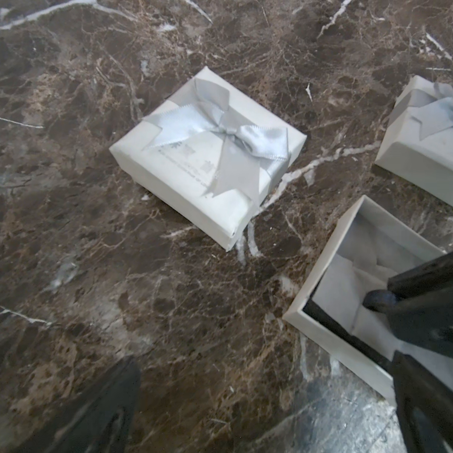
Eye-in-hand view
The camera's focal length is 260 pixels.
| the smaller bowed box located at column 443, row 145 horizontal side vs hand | right |
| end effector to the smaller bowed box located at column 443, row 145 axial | 0.120 meters |
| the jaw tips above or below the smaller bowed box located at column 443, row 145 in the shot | below |
